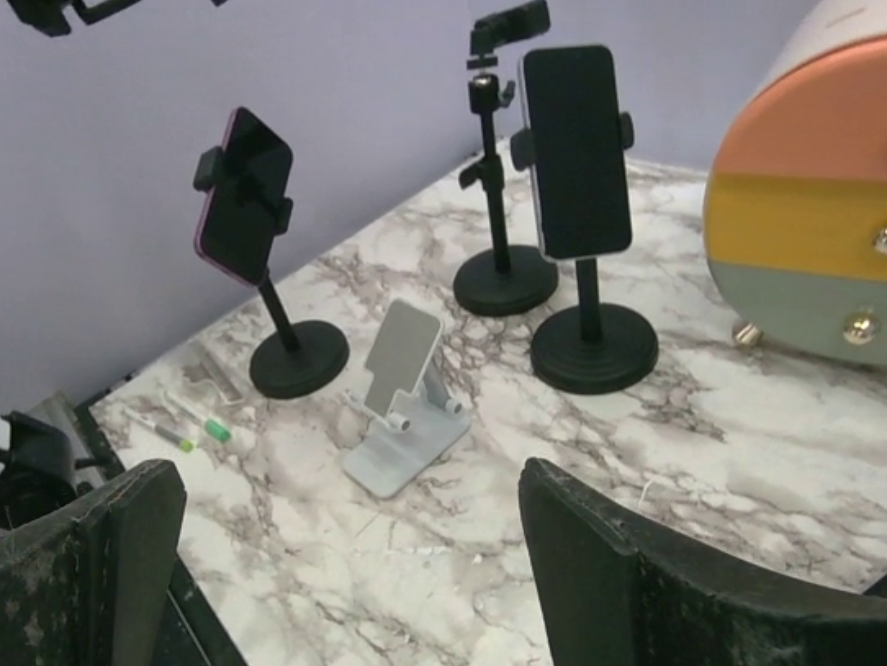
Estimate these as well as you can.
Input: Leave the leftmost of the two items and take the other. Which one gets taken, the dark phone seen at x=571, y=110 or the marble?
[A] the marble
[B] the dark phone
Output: [B]
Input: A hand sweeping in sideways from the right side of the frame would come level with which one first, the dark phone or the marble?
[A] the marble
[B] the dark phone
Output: [B]
